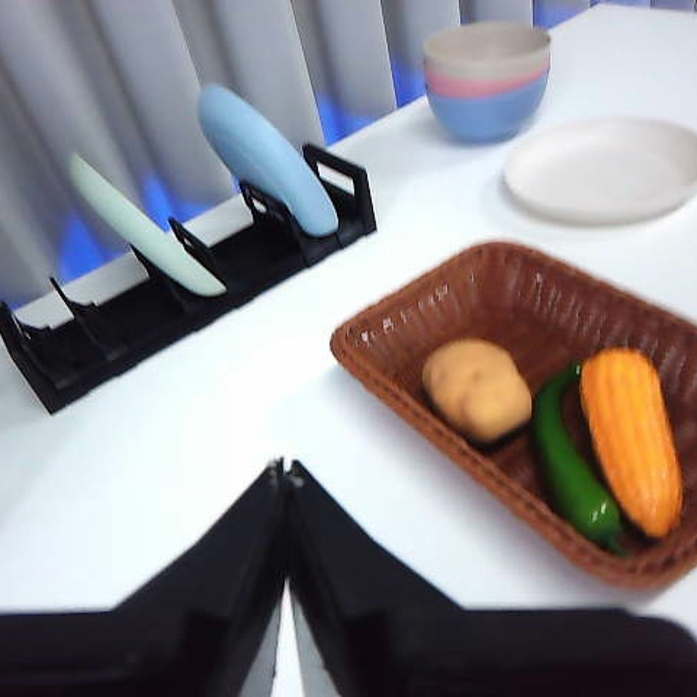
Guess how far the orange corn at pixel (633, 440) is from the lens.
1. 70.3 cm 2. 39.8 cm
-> 2
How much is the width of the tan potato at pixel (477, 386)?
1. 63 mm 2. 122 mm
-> 1
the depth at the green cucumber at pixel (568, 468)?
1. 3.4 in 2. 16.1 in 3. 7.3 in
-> 2
